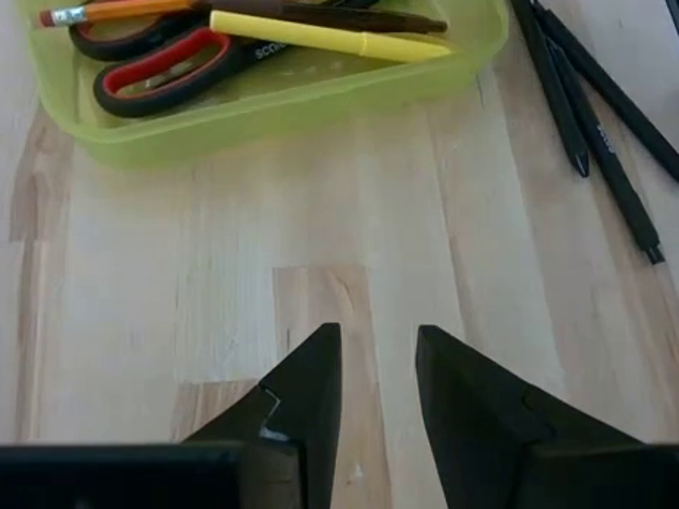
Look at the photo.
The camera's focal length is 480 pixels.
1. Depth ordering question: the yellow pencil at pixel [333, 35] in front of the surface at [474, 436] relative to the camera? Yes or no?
no
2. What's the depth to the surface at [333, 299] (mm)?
~217 mm
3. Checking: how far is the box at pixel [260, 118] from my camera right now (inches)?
~9.1 in
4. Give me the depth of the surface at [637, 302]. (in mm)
~246 mm
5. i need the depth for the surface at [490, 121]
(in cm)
~26.6 cm
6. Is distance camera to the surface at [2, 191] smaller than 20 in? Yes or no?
yes
